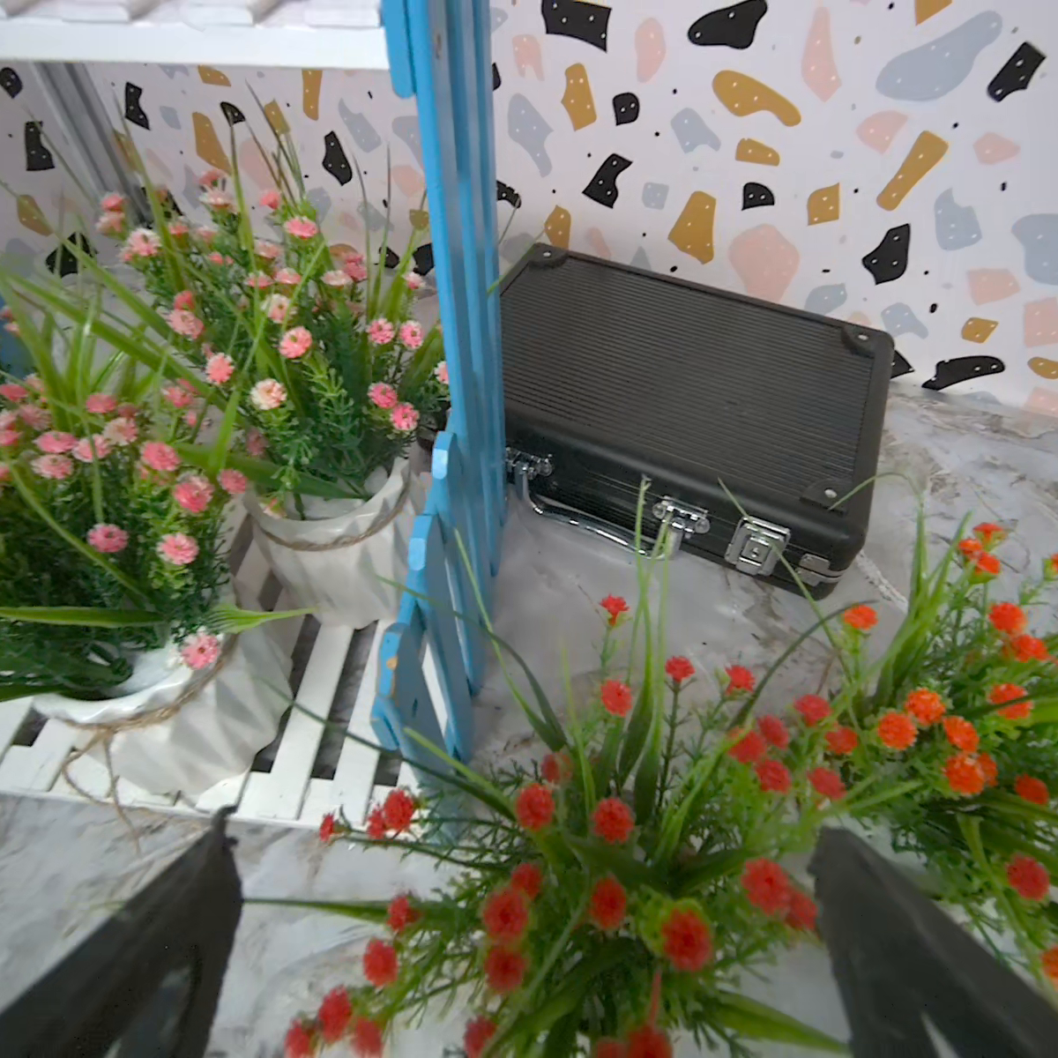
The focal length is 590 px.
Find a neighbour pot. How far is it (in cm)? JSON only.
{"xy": [185, 725], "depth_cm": 24.3}
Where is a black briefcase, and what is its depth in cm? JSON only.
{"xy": [691, 387], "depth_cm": 39.3}
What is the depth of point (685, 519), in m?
0.354
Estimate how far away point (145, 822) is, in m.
0.294
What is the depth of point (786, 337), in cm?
42.6
